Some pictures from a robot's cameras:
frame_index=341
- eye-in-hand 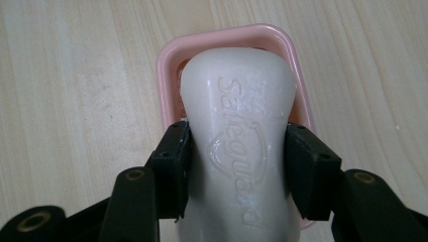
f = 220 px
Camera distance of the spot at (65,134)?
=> 159 millimetres.
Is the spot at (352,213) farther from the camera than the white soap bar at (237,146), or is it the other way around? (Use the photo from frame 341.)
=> The white soap bar at (237,146).
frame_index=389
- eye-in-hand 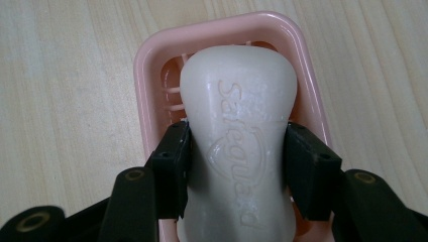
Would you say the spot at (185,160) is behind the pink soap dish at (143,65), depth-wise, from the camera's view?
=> No.
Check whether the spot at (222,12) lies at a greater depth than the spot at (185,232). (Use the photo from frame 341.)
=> Yes.
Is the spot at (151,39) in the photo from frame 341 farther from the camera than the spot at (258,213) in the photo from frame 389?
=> Yes.
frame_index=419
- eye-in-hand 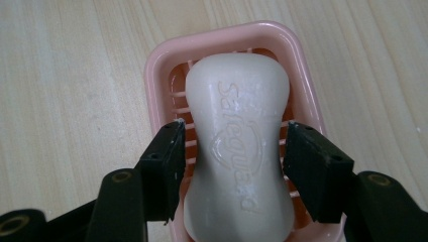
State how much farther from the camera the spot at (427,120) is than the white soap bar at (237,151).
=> 61 millimetres.
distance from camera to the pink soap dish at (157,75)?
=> 114 millimetres.
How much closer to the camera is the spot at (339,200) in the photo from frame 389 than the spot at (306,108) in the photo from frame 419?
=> 48 millimetres.
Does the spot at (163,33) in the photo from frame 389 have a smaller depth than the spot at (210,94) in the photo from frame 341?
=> No.
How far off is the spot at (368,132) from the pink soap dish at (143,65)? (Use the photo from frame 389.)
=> 134 millimetres.
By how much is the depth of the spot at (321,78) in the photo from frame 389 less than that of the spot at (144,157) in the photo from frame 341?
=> 21 millimetres.
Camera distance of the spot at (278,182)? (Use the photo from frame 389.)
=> 81 millimetres.
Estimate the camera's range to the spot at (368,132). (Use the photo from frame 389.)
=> 132 millimetres.
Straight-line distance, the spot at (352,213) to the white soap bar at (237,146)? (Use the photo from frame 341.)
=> 38 millimetres.
